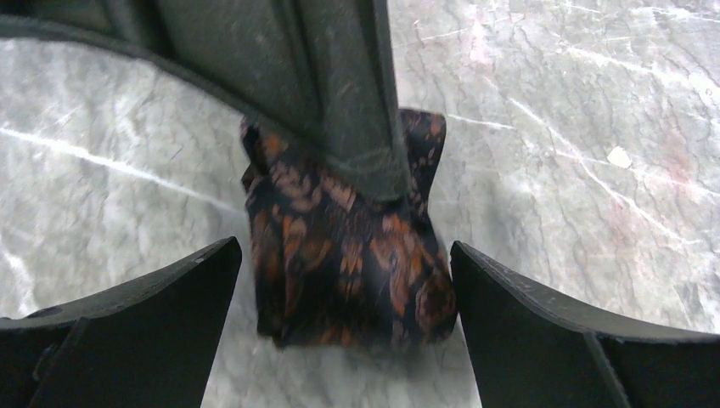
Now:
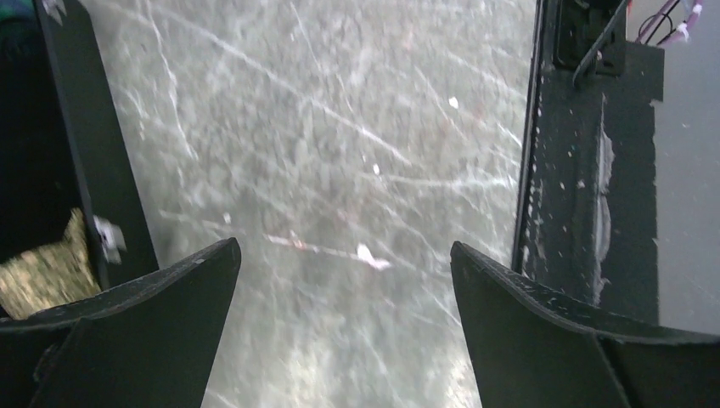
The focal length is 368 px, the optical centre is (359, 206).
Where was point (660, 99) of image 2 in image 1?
out of view
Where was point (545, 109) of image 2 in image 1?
out of view
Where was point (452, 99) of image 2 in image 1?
[615, 151]
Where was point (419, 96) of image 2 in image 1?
[544, 163]
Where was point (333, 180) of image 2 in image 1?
out of view
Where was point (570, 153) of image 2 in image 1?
out of view
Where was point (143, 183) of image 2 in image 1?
out of view
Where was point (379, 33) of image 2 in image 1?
[412, 45]
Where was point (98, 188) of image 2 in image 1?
out of view
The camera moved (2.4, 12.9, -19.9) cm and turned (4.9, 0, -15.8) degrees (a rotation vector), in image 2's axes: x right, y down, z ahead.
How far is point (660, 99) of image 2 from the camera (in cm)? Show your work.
In image 1: out of view, so can't triangulate
Depth by eye ~ 36.7 cm
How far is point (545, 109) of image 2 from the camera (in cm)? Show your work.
In image 1: out of view, so can't triangulate
Depth by eye ~ 36.5 cm
